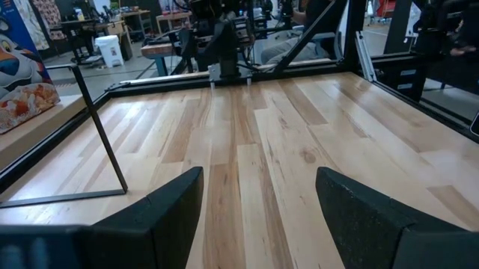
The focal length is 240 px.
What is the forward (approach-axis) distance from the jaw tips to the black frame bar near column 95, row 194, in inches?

7.8 in forward.

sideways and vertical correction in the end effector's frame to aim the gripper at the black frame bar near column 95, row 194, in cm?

To line the gripper up with the black frame bar near column 95, row 194 in its own frame, it should move 21.9 cm to the left and 14.0 cm down.

